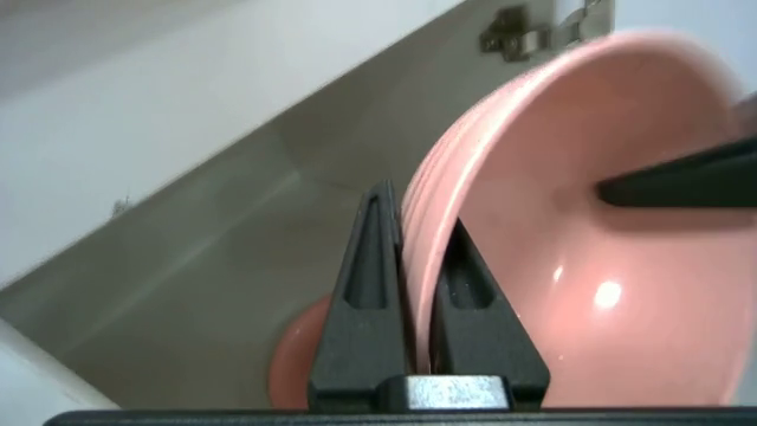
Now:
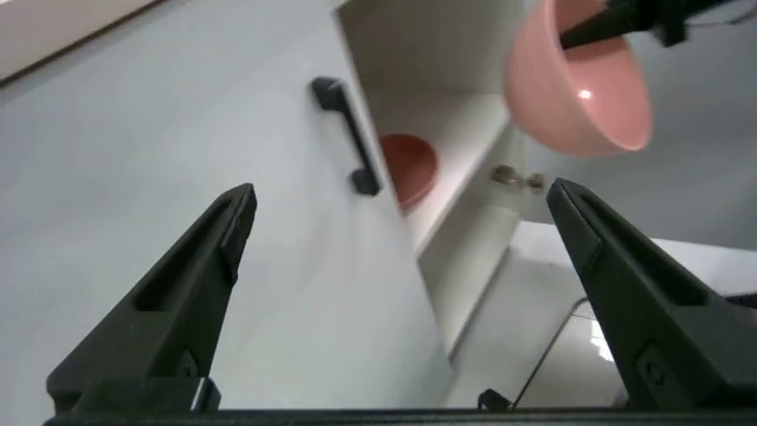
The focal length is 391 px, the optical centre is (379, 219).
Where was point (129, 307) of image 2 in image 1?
on the gripper
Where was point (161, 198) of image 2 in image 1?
out of view
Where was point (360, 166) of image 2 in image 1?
out of view
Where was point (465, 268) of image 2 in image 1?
out of view
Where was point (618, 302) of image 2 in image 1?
on the gripper
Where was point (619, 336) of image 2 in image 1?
on the gripper
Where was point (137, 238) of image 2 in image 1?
out of view
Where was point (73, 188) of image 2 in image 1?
out of view
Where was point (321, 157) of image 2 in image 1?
out of view
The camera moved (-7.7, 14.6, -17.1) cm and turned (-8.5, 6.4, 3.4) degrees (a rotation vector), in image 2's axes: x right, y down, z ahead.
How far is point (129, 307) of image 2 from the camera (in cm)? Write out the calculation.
Same point in image 1: it moves with the camera, so can't triangulate
Depth ≈ 7.8 cm
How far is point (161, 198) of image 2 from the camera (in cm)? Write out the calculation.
Same point in image 1: out of view, so can't triangulate
Depth ≈ 17.9 cm
